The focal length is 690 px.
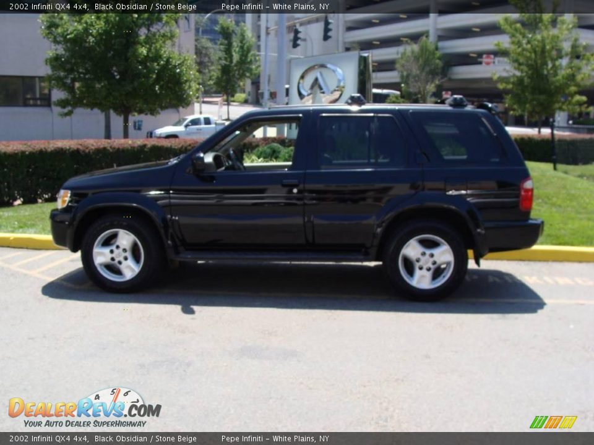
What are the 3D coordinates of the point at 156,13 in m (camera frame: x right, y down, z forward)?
(-3.71, -5.52, 18.09)

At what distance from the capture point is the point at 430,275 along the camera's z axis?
256 inches

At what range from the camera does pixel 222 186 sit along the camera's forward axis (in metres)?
6.57

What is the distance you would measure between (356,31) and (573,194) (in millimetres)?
65780

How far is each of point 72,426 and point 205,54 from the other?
7076cm

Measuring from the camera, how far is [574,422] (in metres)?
4.11

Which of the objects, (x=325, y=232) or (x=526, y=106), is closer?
(x=325, y=232)

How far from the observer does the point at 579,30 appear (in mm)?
54781

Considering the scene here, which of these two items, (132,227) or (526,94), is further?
(526,94)

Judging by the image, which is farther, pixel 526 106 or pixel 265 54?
pixel 265 54

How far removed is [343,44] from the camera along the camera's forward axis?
3019 inches

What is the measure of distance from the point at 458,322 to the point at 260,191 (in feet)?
7.14

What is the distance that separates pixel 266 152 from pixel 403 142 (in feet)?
18.7

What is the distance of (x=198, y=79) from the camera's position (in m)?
21.0

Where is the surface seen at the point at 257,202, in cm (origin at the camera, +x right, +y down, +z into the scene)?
(-37, -19, 654)

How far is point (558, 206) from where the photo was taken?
447 inches

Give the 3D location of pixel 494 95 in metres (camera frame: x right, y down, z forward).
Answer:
(22.32, -14.40, 77.81)

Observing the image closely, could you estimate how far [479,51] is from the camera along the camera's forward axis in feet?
208

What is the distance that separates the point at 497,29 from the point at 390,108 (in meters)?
61.2

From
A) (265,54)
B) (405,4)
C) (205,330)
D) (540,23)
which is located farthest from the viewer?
(405,4)

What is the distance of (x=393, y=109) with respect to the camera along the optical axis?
6723 mm

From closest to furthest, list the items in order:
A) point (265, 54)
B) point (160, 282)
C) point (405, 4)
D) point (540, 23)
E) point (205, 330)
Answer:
point (205, 330)
point (160, 282)
point (540, 23)
point (265, 54)
point (405, 4)

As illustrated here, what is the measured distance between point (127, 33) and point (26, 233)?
10435 millimetres
